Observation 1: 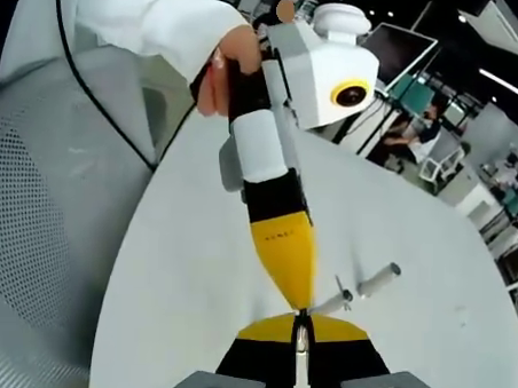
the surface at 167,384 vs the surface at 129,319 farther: The surface at 129,319.
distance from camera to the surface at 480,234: 258 centimetres.
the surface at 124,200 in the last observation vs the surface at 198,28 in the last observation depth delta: 12 centimetres.
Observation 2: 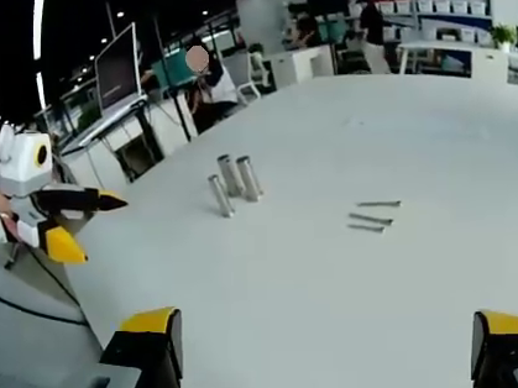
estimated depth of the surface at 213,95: 238 centimetres.
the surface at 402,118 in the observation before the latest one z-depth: 207 centimetres.
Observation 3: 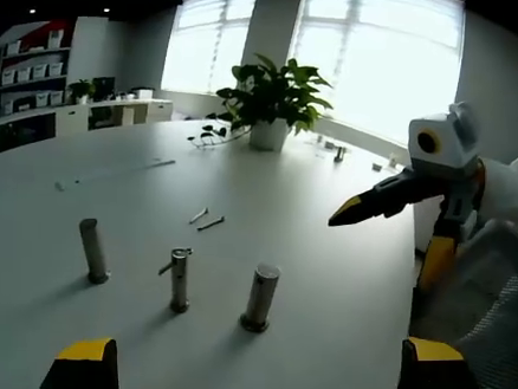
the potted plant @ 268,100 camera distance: 84 centimetres.
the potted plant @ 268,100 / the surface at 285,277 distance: 70 centimetres.
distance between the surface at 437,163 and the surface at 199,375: 29 centimetres.
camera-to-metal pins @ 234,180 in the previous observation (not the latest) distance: 40 centimetres.
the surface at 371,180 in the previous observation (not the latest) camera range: 34 centimetres.
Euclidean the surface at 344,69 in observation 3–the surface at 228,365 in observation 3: 273 centimetres.
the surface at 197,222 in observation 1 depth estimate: 27 centimetres.
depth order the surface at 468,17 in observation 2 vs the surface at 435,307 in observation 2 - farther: The surface at 468,17 in observation 2.
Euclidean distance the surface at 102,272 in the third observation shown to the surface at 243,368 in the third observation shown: 17 centimetres.
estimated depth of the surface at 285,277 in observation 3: 28 centimetres.
